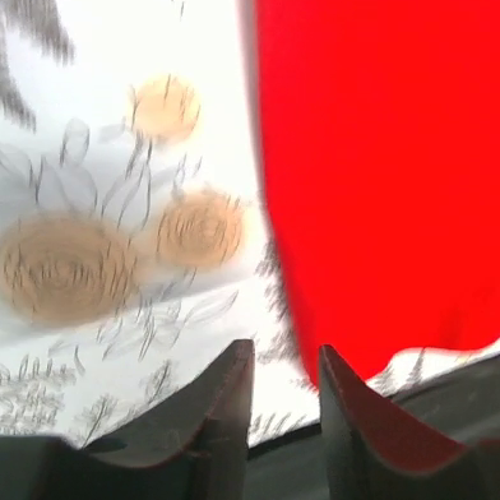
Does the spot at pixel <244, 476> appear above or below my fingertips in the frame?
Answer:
below
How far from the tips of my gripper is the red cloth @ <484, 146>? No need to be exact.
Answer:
about 4 inches
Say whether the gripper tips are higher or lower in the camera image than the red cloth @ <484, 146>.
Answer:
lower
